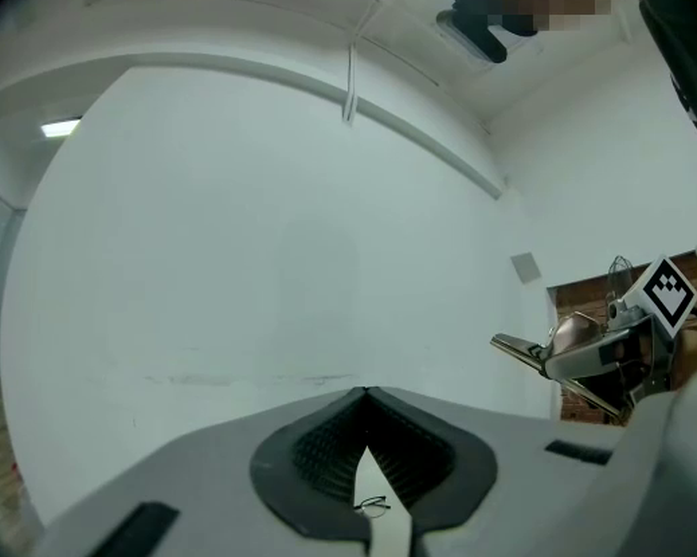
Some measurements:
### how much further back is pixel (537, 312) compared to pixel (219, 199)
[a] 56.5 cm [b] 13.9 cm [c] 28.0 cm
a

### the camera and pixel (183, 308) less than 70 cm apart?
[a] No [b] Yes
b

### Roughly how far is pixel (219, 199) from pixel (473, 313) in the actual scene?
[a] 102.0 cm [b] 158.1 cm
a

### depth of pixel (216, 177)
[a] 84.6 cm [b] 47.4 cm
b

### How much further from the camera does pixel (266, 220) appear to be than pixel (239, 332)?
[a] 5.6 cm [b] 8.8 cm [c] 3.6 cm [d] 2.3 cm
b

